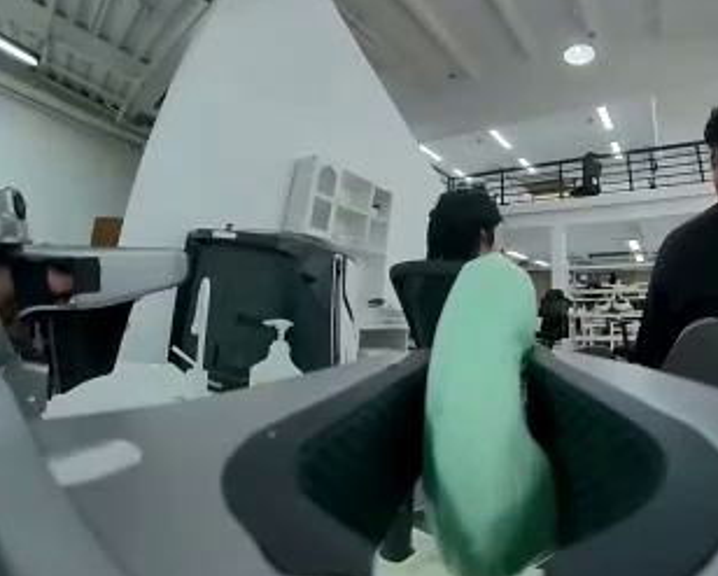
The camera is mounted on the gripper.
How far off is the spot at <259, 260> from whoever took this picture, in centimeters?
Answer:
139 centimeters.
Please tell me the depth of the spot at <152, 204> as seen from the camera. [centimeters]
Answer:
Estimated at 148 centimeters.
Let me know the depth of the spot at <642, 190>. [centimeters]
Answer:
About 429 centimeters from the camera.
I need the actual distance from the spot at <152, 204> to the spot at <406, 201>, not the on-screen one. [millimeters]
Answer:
Roughly 2722 millimeters.
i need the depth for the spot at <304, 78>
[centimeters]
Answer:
About 272 centimeters.
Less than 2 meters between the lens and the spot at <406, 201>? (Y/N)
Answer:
N
